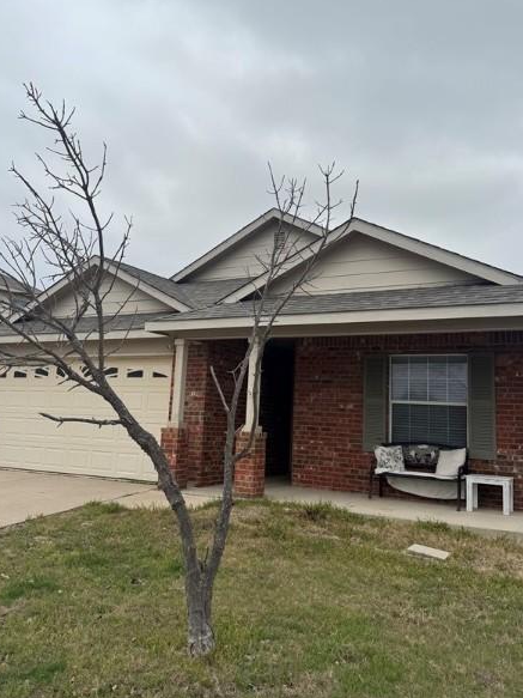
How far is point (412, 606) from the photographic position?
4646 millimetres

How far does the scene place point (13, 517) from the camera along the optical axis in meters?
7.23

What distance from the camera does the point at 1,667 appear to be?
3.61 meters

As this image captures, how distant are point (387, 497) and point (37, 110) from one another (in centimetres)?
718

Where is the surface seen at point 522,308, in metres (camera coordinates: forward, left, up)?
(6.97, -3.02, 0.48)

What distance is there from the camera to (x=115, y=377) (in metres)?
10.9

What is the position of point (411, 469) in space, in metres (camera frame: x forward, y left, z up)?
(8.75, -2.15, -1.73)

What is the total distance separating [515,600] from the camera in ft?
15.9

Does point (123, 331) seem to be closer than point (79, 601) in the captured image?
No

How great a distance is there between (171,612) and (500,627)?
2.31 metres

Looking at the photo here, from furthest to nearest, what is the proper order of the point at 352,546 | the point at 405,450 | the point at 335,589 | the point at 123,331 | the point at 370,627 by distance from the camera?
the point at 123,331
the point at 405,450
the point at 352,546
the point at 335,589
the point at 370,627

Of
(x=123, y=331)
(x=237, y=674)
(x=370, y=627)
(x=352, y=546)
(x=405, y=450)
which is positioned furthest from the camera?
(x=123, y=331)

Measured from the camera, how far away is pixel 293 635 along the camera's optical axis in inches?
159

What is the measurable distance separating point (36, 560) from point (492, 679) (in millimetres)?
3924

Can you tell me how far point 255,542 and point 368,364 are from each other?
13.5 ft

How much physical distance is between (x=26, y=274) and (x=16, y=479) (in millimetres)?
6726

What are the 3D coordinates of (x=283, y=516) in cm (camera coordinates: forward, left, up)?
(722, -25, -197)

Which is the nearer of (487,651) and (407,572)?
(487,651)

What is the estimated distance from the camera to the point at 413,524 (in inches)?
278

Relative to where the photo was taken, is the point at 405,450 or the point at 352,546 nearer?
the point at 352,546

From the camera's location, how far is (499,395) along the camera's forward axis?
336 inches

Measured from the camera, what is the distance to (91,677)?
3468mm

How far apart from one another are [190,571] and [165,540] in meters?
2.64
